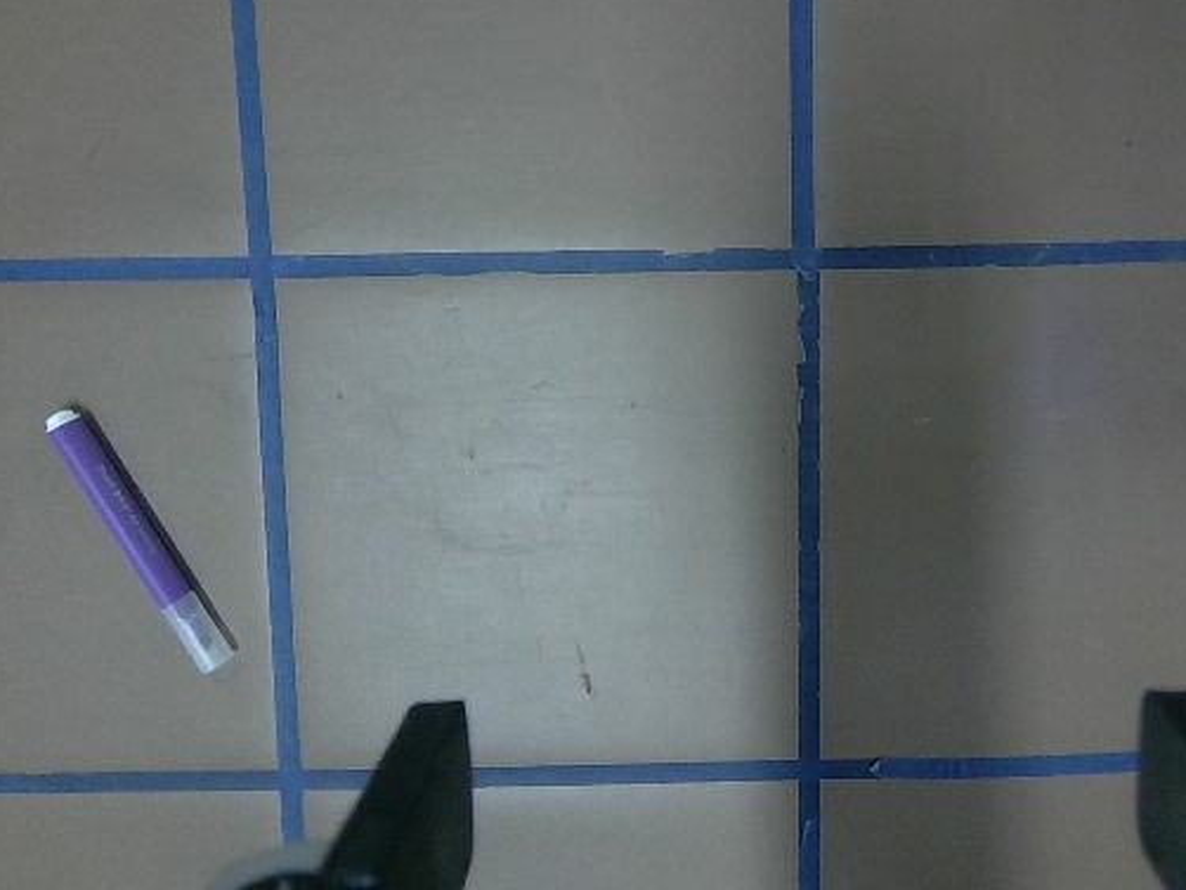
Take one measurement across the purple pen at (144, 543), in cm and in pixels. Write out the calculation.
Actual size ≈ 13.4 cm
Edges: (60, 412), (222, 664)
Size in pixels = √((222 - 60)² + (664 - 412)²) = 300 px
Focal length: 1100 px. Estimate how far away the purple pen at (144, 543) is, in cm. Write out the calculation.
Depth = focal length · actual size / size in pixels = 1100 · 13.4 / 300 = 49.1 cm
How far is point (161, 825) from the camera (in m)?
0.511
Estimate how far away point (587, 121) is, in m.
0.477
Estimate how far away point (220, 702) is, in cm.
50.5
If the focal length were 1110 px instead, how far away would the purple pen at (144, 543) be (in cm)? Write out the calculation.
Depth = focal length · actual size / size in pixels = 1110 · 13.4 / 300 = 49.6 cm
